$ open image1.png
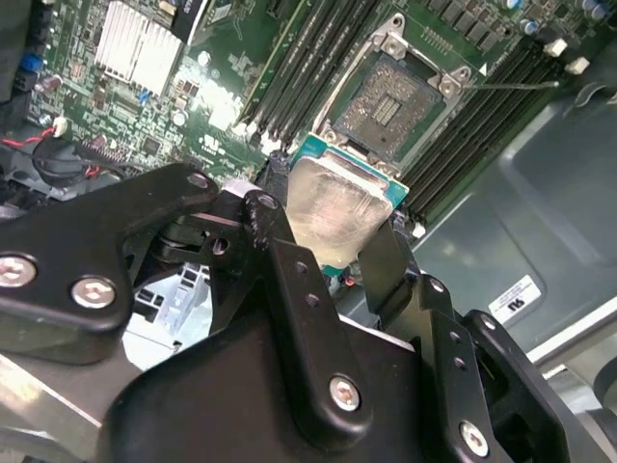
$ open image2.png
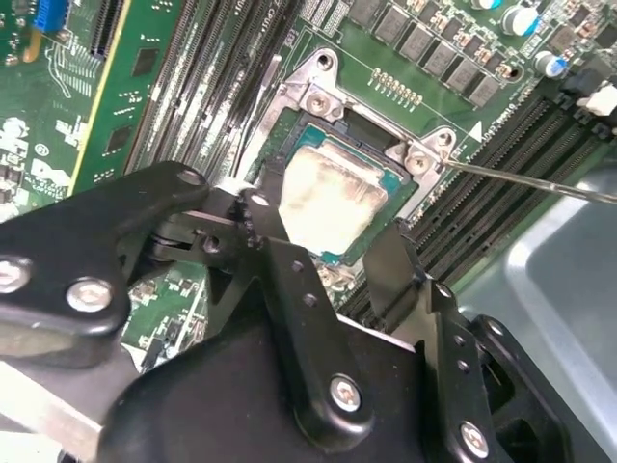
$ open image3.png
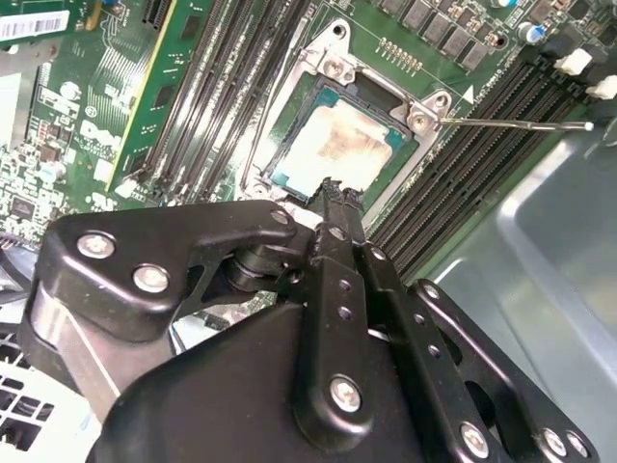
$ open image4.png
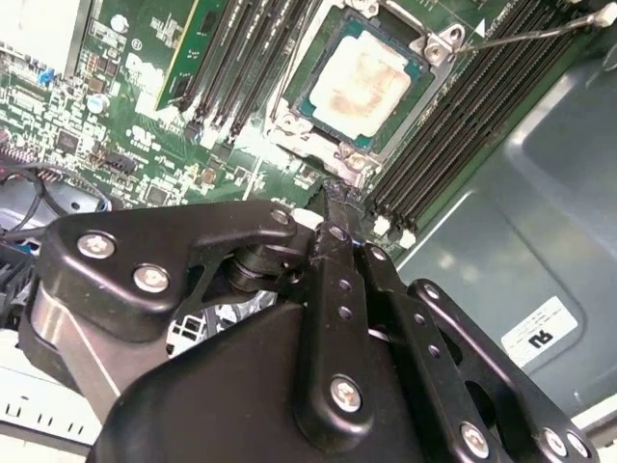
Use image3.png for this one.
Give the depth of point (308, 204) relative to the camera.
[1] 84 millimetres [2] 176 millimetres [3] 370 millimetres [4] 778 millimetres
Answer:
2
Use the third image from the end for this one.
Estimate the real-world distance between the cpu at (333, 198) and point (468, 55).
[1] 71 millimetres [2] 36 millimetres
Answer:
1
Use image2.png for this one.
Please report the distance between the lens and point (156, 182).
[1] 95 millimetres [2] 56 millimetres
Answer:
1
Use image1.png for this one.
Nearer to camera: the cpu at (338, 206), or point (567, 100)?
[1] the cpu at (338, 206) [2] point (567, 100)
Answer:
1
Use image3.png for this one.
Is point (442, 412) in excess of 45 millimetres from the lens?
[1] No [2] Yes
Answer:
2
